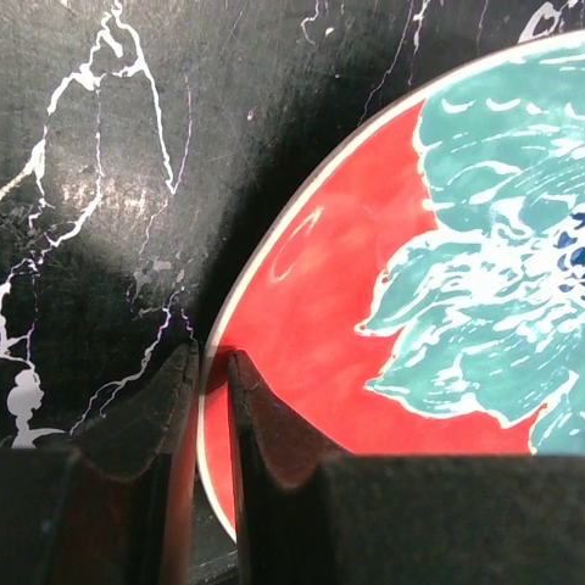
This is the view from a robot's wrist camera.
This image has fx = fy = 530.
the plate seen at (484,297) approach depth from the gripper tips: 27 millimeters
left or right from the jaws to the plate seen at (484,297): right
